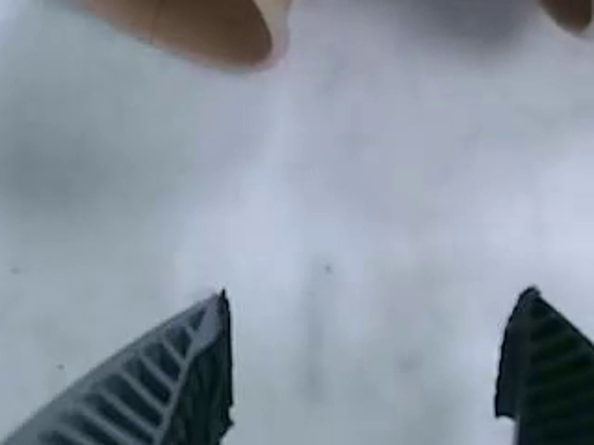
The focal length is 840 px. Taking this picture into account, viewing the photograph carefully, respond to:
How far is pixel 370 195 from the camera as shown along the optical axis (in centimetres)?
15.8

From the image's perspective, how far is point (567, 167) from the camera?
147 mm

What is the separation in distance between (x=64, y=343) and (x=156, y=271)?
25 mm

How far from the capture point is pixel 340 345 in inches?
6.10

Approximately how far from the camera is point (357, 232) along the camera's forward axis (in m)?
0.158

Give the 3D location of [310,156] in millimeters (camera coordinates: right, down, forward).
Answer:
(3, -13, 163)

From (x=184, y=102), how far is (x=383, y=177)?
46mm

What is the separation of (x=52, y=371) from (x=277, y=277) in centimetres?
5.2

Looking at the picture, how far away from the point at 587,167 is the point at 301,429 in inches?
2.70

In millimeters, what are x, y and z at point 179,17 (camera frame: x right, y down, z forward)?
(-24, -41, 165)

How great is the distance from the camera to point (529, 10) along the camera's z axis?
0.154 m

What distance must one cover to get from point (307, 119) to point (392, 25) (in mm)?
25

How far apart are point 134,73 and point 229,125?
1.05 inches

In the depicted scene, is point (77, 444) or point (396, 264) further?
point (396, 264)

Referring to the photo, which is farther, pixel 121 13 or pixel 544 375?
pixel 121 13

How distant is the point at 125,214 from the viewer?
0.174m

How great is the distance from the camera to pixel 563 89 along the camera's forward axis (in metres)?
0.150

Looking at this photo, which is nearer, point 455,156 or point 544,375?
point 544,375

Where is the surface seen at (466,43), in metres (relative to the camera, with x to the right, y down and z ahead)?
(0.032, -0.034, 0.157)

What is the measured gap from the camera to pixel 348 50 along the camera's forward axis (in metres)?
0.164

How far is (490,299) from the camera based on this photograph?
14.8cm
